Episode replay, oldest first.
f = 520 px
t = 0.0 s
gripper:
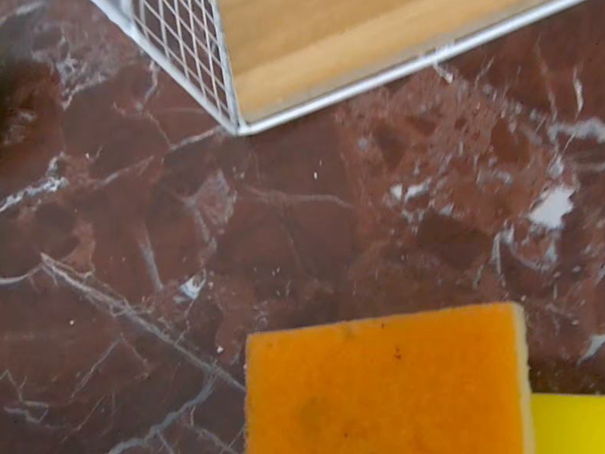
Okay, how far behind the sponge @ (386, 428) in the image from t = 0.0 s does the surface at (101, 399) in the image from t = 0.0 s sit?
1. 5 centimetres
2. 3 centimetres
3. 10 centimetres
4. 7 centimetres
3
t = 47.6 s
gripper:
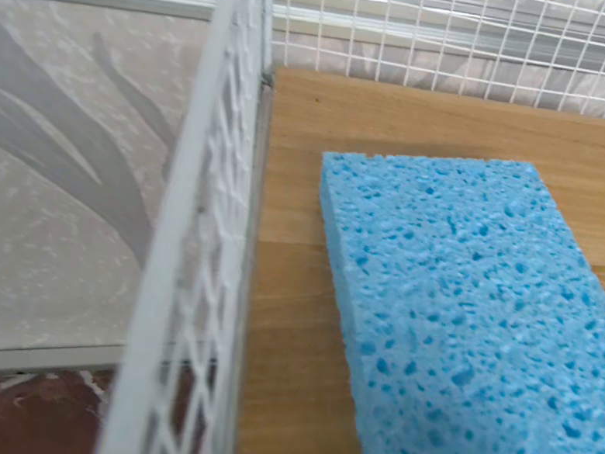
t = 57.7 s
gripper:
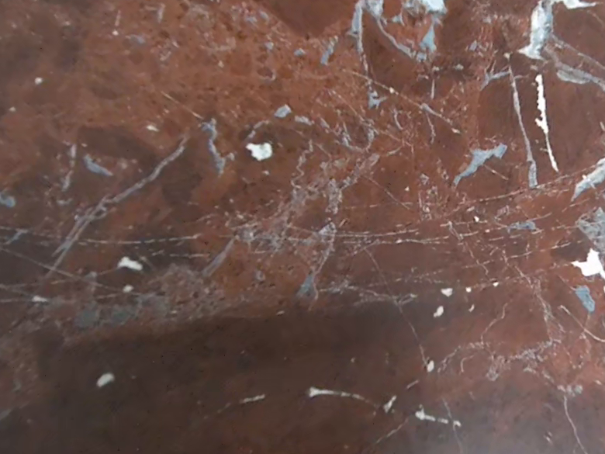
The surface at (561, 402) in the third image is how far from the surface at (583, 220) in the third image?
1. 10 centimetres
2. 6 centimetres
2
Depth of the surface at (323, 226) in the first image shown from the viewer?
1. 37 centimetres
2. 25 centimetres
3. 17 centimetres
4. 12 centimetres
2
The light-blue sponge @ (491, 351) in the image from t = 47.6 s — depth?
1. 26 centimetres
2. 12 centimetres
2
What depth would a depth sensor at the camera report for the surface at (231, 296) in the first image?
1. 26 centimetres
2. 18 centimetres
1
